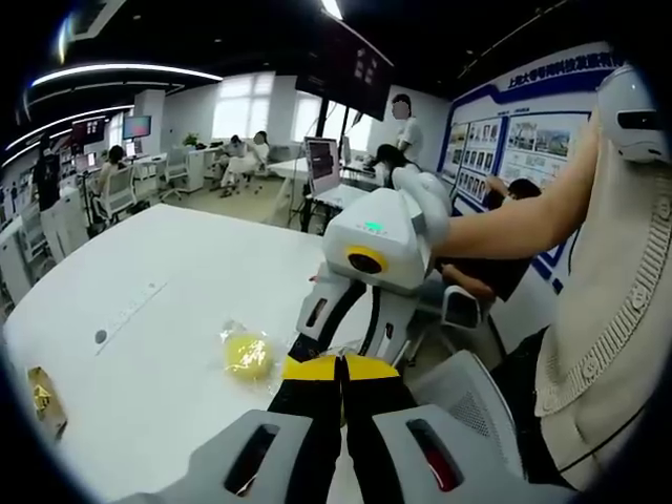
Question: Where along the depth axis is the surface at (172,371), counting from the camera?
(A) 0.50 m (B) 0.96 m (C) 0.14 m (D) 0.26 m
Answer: (D)

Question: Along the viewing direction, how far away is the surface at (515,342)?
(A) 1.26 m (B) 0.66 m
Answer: (A)

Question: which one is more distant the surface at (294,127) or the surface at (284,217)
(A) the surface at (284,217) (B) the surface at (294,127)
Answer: (B)

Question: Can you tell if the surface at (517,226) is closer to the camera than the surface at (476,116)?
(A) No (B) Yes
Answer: (B)

